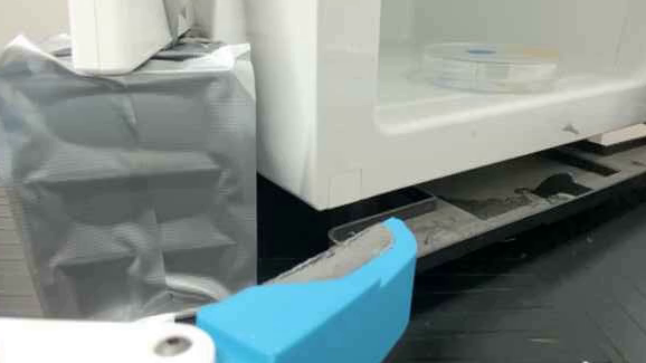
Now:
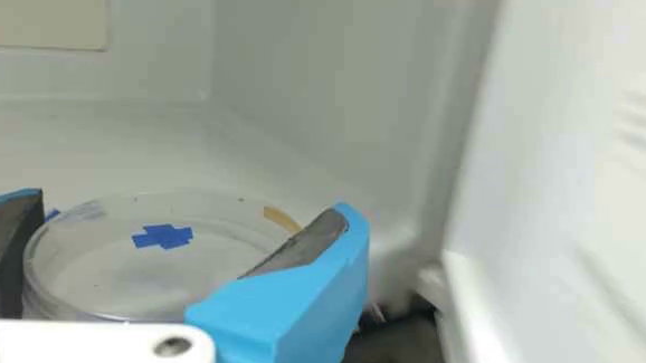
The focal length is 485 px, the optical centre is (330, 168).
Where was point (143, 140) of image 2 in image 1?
[399, 58]
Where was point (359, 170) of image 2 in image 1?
[590, 44]
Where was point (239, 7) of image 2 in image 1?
out of view
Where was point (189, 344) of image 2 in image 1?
on the gripper
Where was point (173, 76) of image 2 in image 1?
[388, 21]
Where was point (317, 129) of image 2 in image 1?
[541, 27]
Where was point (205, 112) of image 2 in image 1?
[417, 44]
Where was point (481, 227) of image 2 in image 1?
out of view
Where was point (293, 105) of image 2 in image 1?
[512, 17]
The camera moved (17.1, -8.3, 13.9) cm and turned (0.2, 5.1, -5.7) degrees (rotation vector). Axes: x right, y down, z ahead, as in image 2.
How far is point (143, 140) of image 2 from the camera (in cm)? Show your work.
Same point in image 1: (399, 58)
Lens distortion: small
Without the rotation = (399, 58) rotated by (-0.2, -5.1, 5.7) degrees = (366, 66)
Parallax in x = 366 - 143 = 223 px
Pixels from centre = 366 - 330 = 36 px
Depth = (focal length * move right - pixels from centre * move ahead) / parallax = (485 * 17.1 - 36 * 13.9) / 223 = (8293.5 - 500.4) / 223 = 7793.1 / 223 = 34.9 cm
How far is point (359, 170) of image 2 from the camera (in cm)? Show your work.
Same point in image 1: (590, 44)
Lens distortion: small
Without the rotation = (590, 44) rotated by (-0.2, -5.1, 5.7) degrees = (547, 74)
Parallax in x = 547 - 359 = 188 px
Pixels from centre = 547 - 330 = 217 px
Depth = (focal length * move right - pixels from centre * move ahead) / parallax = (485 * 17.1 - 217 * 13.9) / 188 = (8293.5 - 3016.3) / 188 = 5277.2 / 188 = 28.1 cm
